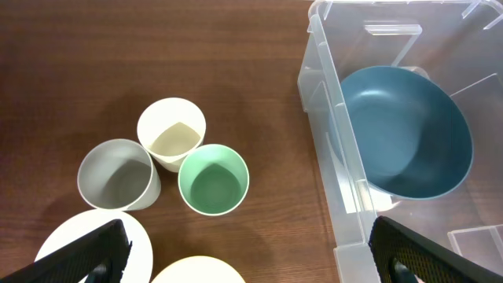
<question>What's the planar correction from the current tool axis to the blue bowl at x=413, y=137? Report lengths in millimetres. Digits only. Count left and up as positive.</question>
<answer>[-253, -96]</answer>
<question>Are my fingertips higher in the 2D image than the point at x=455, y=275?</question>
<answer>yes</answer>
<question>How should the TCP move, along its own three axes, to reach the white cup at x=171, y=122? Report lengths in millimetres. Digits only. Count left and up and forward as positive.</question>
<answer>[+107, -54, +247]</answer>
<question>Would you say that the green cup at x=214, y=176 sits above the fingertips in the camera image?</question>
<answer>yes</answer>
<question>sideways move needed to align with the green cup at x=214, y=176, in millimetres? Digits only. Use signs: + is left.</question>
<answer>+52</answer>
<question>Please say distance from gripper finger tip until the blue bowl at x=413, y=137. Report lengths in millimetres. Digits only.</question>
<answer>396</answer>
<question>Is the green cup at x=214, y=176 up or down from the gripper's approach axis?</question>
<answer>down</answer>
